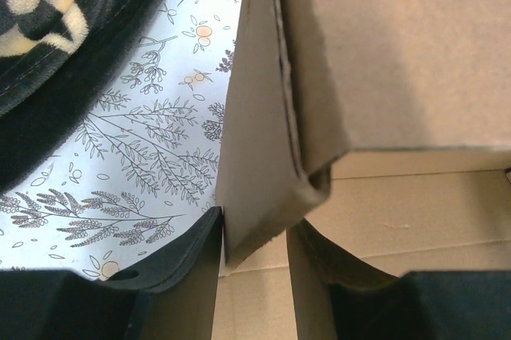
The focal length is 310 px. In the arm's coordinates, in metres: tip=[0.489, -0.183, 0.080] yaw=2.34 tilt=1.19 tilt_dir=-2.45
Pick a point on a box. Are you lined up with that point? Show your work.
Box: pixel (397, 112)
Going straight down, the gripper lands at: (256, 215)
Offset right in the picture ≈ 0.001 m
Offset up in the picture ≈ -0.005 m, after correcting for the viewing angle (in raw pixels, the point is above the landing spot)
Picture right, in the arm's axes = (cos(yaw), sin(yaw)) = (cos(2.34), sin(2.34)) = (-0.696, 0.718)
Picture up, in the arm's axes = (-sin(yaw), cos(yaw)) = (-0.718, -0.696)
Move = offset right × picture right + offset up × picture up = 0.001 × (-0.696, 0.718) + (-0.005) × (-0.718, -0.696) = (0.003, 0.004) m
Goal = tip + move = (0.489, -0.183) + (0.003, 0.004) = (0.492, -0.179) m
Length of the move = √(0.003² + 0.004²) = 0.005 m
Lined up (within 0.02 m)? 0.005 < 0.02, so yes
